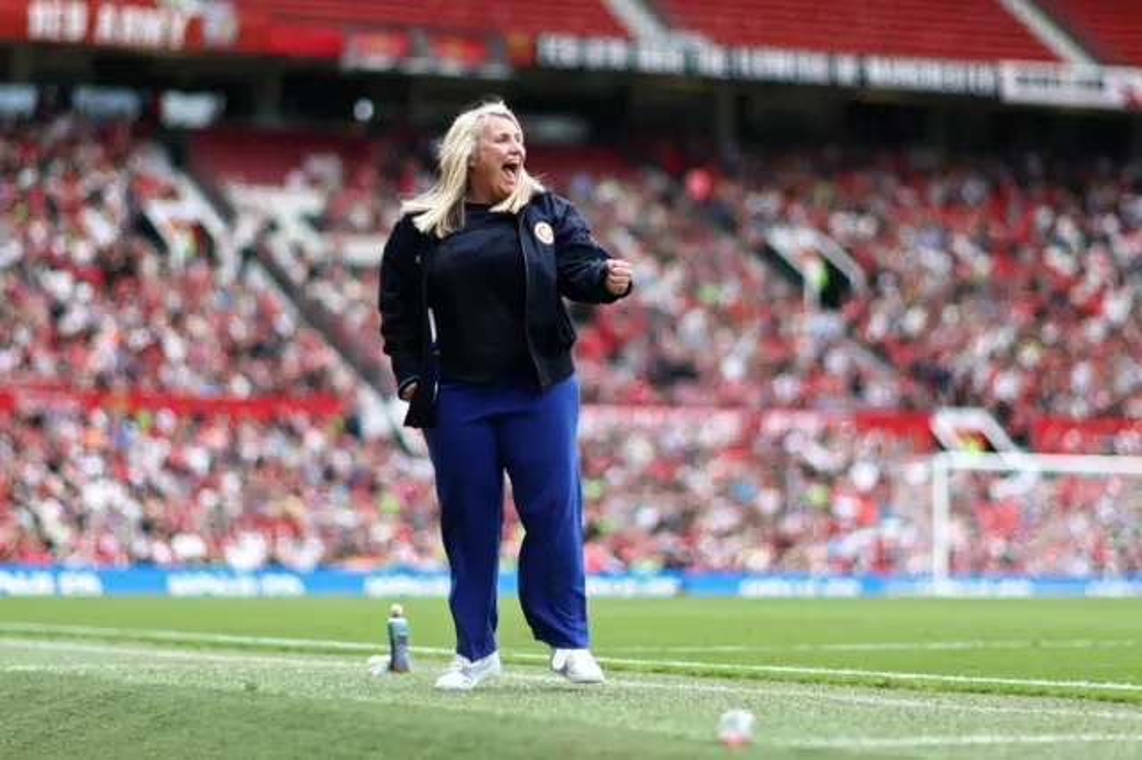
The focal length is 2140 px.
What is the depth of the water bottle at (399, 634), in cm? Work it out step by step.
Endpoints: (397, 603), (399, 673)
Actual span ≈ 26.6 cm
Apparent span = sqrt((399 - 397)^2 + (673 - 603)^2) = 70 px
Depth = focal length * actual span / apparent span = 2140 * 26.6 / 70 = 813.2 cm
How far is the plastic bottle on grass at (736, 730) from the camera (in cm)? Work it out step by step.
Endpoints: (736, 708), (736, 746)
Actual span ≈ 8.7 cm
Apparent span = 746 - 708 = 38 px
Depth = focal length * actual span / apparent span = 2140 * 8.7 / 38 = 489.9 cm
